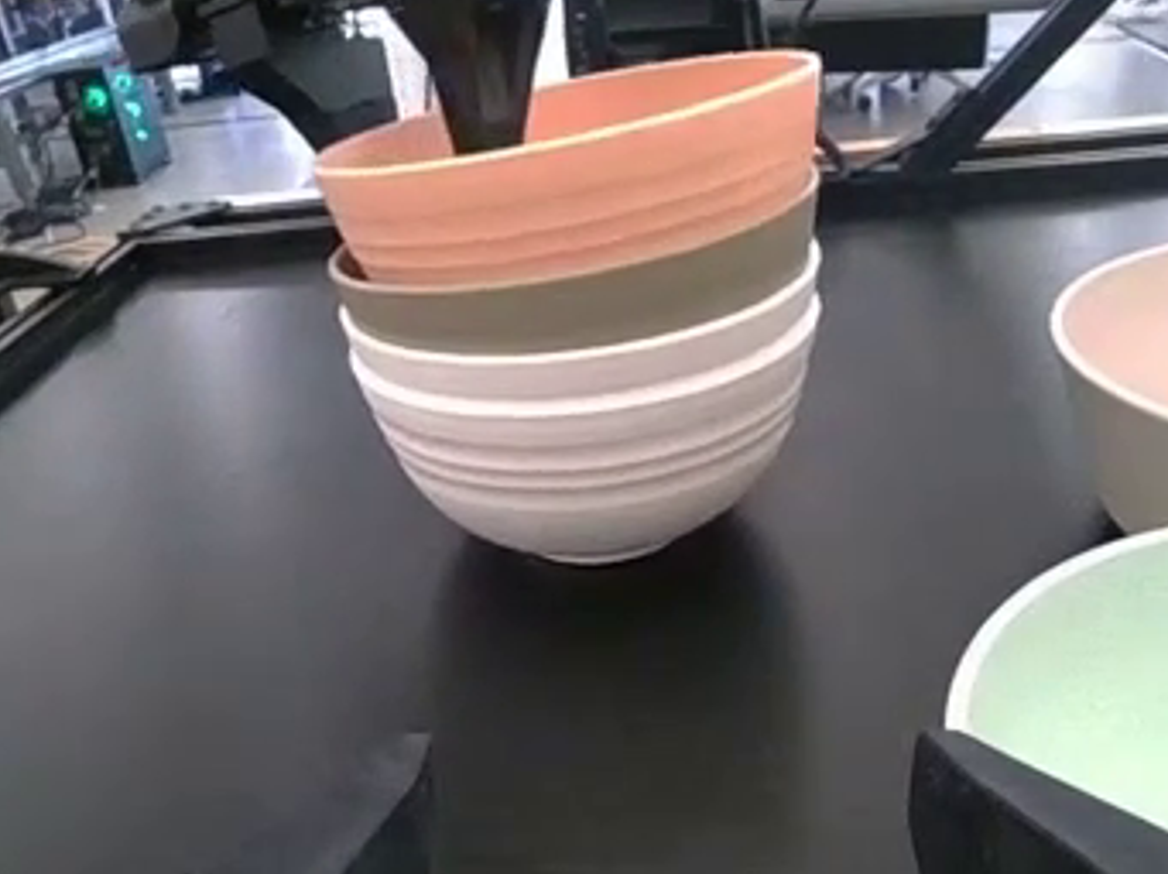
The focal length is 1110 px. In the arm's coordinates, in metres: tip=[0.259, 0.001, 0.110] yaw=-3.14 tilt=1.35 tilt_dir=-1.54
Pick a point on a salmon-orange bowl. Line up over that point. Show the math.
Salmon-orange bowl: pixel (570, 159)
Where the gripper would land: below the image
Gap right in the image: about -0.011 m
Gap up in the image: about 0.193 m
Image right, in the arm's axes = (cos(yaw), sin(yaw)) = (cos(-3.14), sin(-3.14)) = (-1.000, -0.002)
Image up, in the arm's axes = (-sin(yaw), cos(yaw)) = (0.002, -1.000)
Move = gap right * image right + gap up * image up = -0.011 * (-1.000, -0.002) + 0.193 * (0.002, -1.000) = (0.011, -0.193) m
Goal = tip + move = (0.259, 0.001) + (0.011, -0.193) = (0.270, -0.192) m
Distance to move = sqrt(0.011^2 + (-0.193)^2) = 0.193 m
Already lined up (within 0.02 m)? 0.193 >= 0.02, so no
